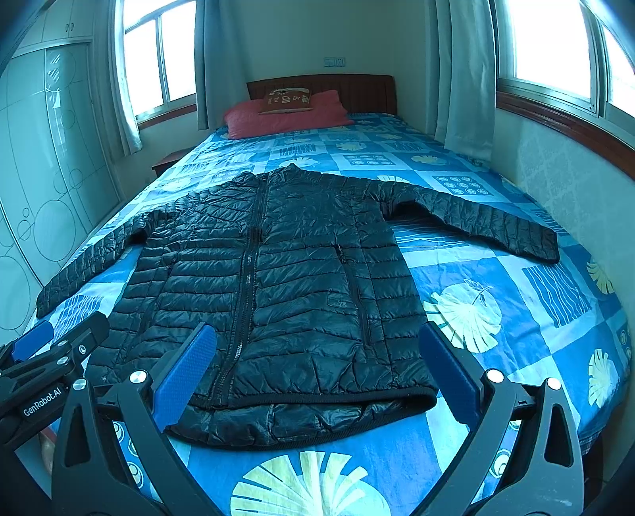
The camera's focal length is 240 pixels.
The distance between the lens and the blue patterned bedspread located at (x=496, y=310) is 28.2 cm.
The actual distance between the blue patterned bedspread located at (x=496, y=310) and the spot at pixel (x=461, y=194) is close to 39.3 cm.
The camera sees the spot at pixel (x=168, y=130) at a depth of 164.1 cm.
From the lens, the spot at pixel (x=440, y=271) is about 35.6 cm away.
The camera is separated from the spot at pixel (x=337, y=216) by 47.8 cm.
Measured from the camera, the spot at pixel (x=316, y=441) is 18.1 cm away.
The depth of the spot at pixel (x=344, y=276) is 34.7 cm.
Comparing the spot at pixel (x=461, y=194) and the spot at pixel (x=387, y=58), the more distant object is the spot at pixel (x=387, y=58).
